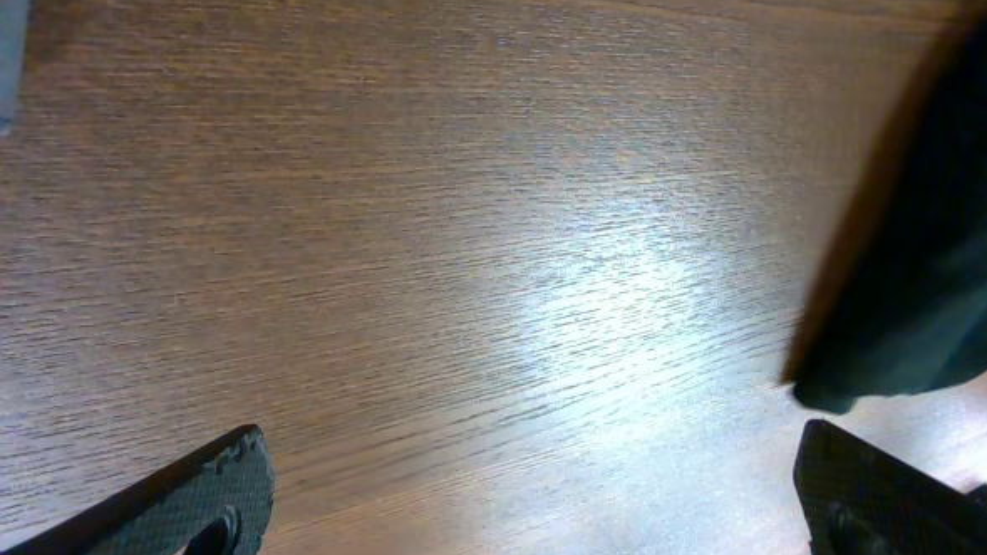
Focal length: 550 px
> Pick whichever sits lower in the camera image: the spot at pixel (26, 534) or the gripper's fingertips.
the spot at pixel (26, 534)
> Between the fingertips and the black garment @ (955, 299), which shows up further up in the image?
the black garment @ (955, 299)
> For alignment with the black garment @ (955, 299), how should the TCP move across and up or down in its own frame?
21.1 cm right, then 6.5 cm down
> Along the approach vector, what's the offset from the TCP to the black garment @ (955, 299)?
approximately 16.5 cm
